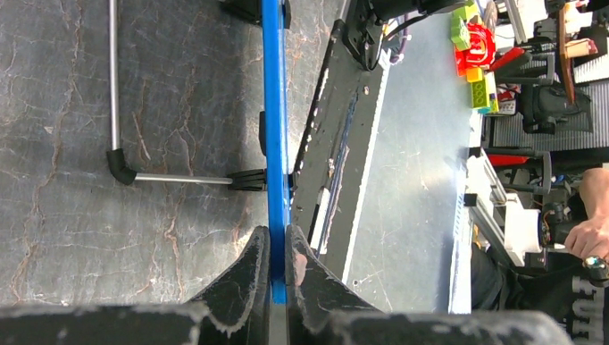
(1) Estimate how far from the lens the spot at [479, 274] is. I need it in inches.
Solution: approx. 38.2 inches
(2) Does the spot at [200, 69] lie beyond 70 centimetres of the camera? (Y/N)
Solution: N
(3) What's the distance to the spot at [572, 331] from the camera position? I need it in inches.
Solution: approx. 35.4 inches
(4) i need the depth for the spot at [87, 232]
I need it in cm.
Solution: approx. 23.3 centimetres
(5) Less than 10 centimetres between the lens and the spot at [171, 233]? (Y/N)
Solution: N
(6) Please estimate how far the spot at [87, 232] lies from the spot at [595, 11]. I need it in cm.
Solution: approx. 363.4 centimetres
